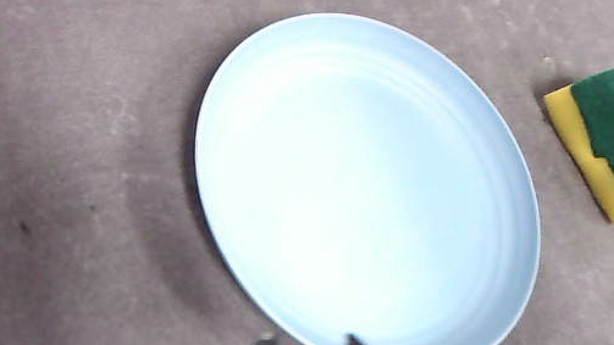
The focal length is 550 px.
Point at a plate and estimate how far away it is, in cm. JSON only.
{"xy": [370, 204], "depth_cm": 30.6}
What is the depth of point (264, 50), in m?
0.295
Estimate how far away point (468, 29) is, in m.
0.400
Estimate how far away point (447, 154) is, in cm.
33.9
